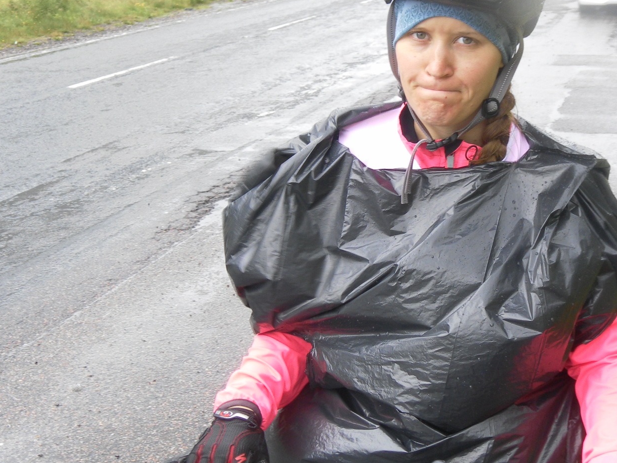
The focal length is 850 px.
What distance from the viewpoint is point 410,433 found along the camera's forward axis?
1.66 m

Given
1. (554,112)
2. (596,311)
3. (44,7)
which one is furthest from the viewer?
(44,7)

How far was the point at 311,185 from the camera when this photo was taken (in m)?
1.79

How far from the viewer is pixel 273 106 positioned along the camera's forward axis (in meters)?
9.75

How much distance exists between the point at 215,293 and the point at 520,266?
141 inches

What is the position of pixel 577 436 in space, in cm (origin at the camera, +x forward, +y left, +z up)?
(170, -54, -41)

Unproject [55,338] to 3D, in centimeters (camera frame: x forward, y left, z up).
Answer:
(457, 131, -55)

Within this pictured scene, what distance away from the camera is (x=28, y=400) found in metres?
3.98

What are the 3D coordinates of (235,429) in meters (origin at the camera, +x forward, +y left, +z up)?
(1.64, 0.14, -0.37)

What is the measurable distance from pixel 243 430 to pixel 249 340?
2835 millimetres

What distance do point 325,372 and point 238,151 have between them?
617cm

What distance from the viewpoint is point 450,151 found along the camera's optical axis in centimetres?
190

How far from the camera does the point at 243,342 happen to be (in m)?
4.45

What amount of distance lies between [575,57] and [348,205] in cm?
1139

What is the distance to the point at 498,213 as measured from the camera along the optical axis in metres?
1.65

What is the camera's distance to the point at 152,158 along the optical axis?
778 cm

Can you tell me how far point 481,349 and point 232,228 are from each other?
59 centimetres

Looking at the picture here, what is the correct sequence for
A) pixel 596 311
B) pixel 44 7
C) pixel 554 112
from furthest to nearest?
pixel 44 7
pixel 554 112
pixel 596 311

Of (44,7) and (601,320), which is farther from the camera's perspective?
(44,7)

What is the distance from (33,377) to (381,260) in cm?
295

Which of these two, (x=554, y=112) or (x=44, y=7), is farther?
(x=44, y=7)

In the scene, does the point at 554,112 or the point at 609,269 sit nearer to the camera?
the point at 609,269

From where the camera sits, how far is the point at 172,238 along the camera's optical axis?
5909 millimetres
